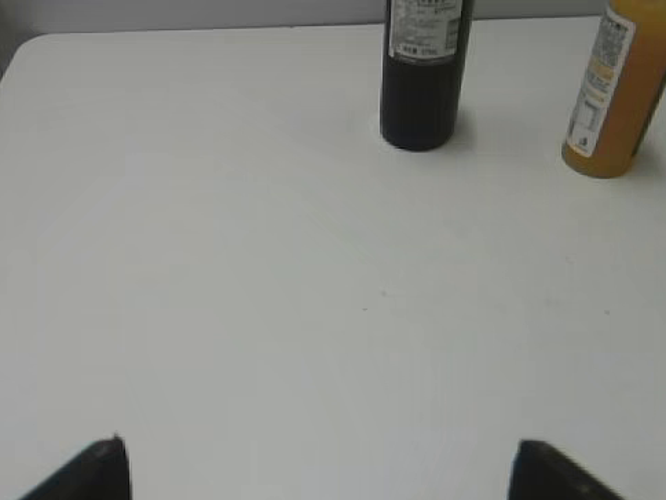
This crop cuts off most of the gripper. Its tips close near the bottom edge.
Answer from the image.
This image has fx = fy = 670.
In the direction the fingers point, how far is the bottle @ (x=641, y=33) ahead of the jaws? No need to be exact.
0.31 metres.

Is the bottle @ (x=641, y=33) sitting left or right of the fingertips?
Right.

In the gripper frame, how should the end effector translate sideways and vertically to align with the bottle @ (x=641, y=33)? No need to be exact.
Right 0.19 metres, up 0.08 metres.

